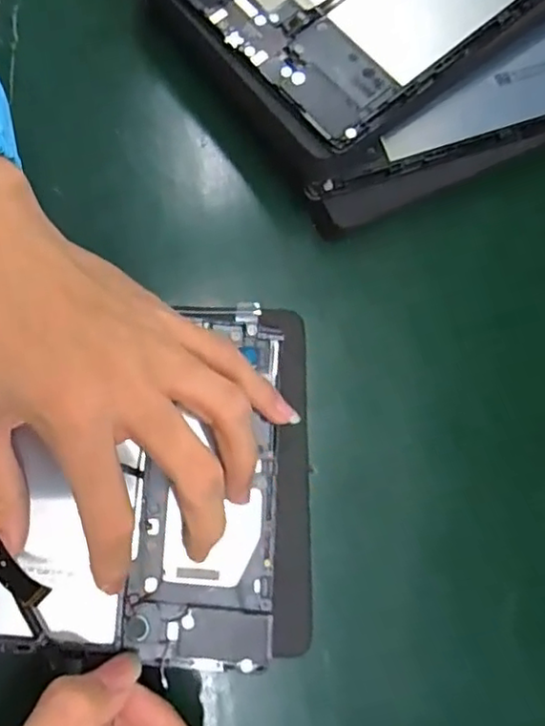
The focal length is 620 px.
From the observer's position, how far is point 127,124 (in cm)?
33.2

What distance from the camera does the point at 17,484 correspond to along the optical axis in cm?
24.8

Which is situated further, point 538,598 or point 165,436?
point 538,598

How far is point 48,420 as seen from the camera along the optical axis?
218 millimetres

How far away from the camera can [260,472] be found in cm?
29.2

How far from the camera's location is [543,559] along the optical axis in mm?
352

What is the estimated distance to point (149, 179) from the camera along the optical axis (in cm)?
32.1

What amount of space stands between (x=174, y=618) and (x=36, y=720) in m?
0.067

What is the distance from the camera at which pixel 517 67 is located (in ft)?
1.101

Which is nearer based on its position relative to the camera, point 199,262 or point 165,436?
point 165,436

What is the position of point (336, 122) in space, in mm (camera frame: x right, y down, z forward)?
(27, -111, 281)

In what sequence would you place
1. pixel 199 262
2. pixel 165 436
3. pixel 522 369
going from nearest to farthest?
1. pixel 165 436
2. pixel 199 262
3. pixel 522 369

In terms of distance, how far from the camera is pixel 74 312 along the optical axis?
0.767 feet

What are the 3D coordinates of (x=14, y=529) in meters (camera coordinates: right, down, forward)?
(-0.110, 0.070, 0.254)

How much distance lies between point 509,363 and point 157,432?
0.681ft

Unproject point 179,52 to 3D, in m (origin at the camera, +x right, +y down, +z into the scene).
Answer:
(-0.053, -0.178, 0.330)

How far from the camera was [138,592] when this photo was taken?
27.6cm

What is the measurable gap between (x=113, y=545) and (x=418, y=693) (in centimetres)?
18.3

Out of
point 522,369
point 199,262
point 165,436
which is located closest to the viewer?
point 165,436

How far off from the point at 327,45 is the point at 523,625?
11.66 inches

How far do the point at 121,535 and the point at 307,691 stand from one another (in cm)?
14.4

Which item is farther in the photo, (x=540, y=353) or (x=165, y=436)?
(x=540, y=353)
